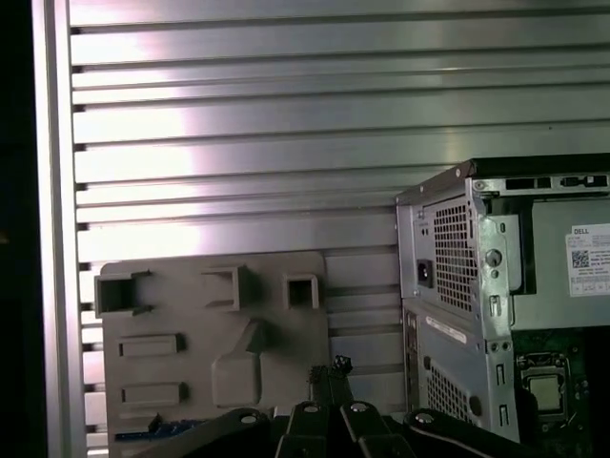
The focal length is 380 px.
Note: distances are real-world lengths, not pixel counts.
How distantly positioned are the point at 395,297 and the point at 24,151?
51.24 inches

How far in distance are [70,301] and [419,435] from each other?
1.225 feet

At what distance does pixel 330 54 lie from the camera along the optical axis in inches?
15.07

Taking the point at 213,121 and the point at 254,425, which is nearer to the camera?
the point at 254,425

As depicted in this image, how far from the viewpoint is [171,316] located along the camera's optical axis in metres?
0.36

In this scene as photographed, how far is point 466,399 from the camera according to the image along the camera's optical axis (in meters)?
0.23

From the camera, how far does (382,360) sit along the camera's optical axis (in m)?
0.38

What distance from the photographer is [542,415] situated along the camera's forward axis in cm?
35.8

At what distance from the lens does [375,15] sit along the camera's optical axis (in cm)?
38.4

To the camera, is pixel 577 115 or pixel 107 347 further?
pixel 577 115

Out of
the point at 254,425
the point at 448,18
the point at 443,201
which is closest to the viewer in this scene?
the point at 254,425

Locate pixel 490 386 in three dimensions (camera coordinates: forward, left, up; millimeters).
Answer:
(205, -102, -84)

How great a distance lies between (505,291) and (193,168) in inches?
11.62

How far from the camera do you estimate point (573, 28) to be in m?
0.39

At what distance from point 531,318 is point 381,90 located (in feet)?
0.85

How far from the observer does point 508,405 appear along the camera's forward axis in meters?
0.21

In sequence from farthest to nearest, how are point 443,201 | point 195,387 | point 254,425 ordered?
point 195,387 > point 443,201 > point 254,425

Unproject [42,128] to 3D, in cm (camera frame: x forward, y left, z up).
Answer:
(37.4, 26.2, 10.6)

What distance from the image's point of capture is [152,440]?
0.34 meters

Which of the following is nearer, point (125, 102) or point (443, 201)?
point (443, 201)

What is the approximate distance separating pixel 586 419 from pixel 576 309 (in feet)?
0.74

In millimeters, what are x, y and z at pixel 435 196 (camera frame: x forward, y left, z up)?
(291, -101, 29)

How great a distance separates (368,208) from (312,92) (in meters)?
0.13
